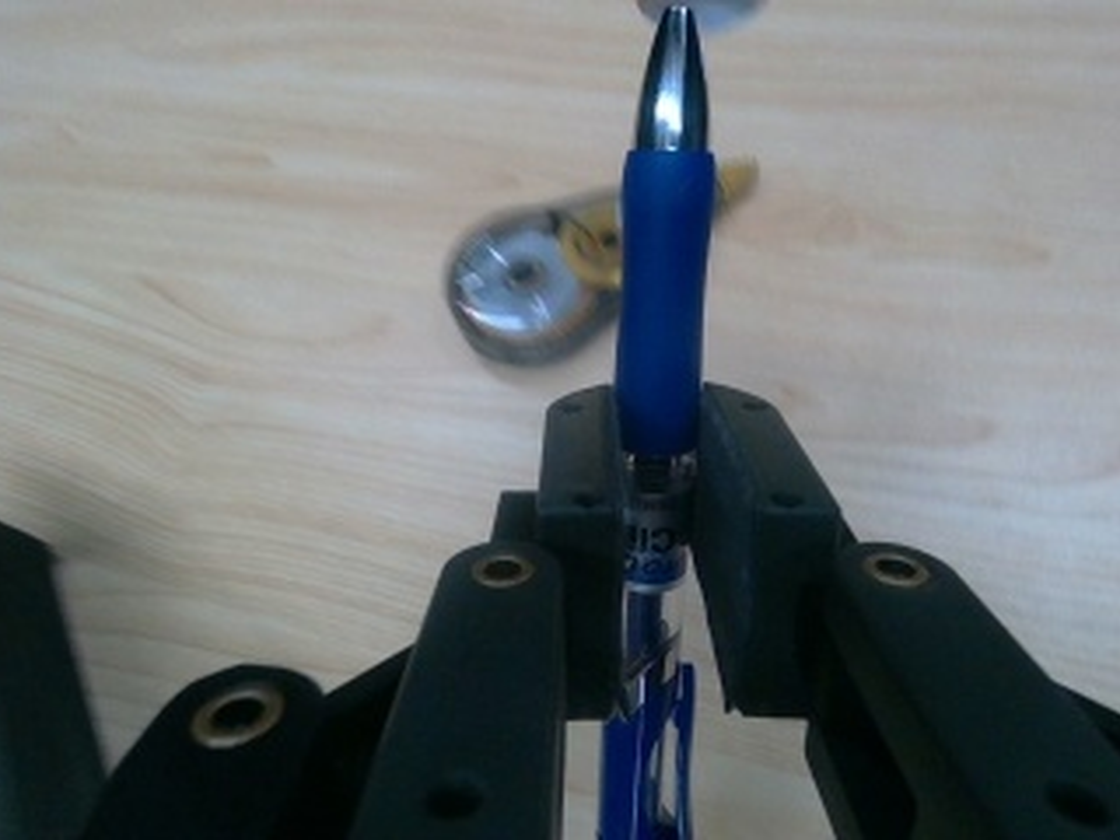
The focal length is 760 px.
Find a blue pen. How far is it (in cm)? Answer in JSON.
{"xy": [670, 162], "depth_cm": 9.3}
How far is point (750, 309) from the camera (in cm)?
22.3
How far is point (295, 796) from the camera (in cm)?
5.3
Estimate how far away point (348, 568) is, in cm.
20.7
